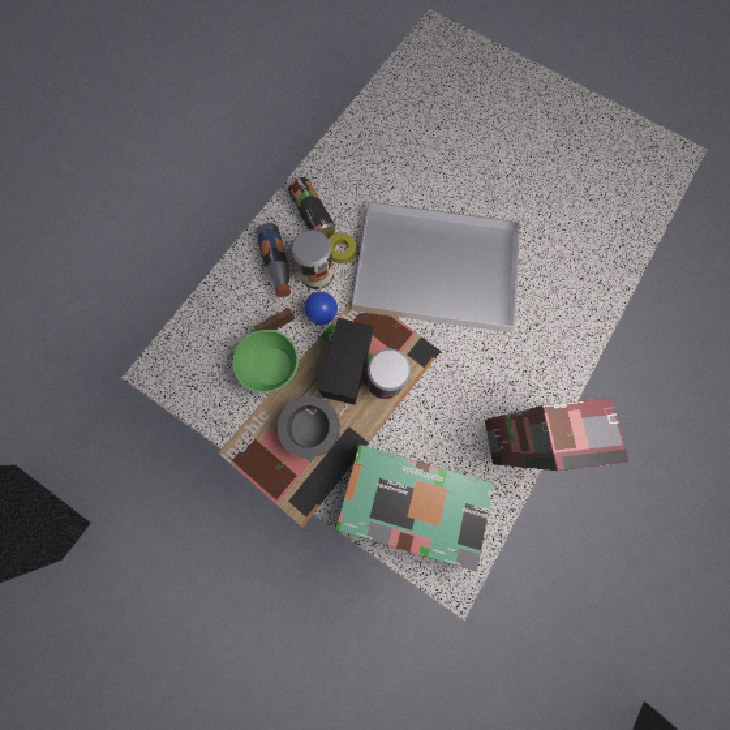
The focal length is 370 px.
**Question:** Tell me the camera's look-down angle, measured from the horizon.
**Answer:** 77°

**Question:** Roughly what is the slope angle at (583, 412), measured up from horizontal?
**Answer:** 0°

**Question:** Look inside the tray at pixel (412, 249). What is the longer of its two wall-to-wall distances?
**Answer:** 12.7 inches

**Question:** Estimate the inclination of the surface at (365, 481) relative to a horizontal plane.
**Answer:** 0°

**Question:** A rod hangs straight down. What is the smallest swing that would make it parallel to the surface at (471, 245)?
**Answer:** 90°

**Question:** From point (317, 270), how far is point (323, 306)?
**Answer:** 2.7 inches

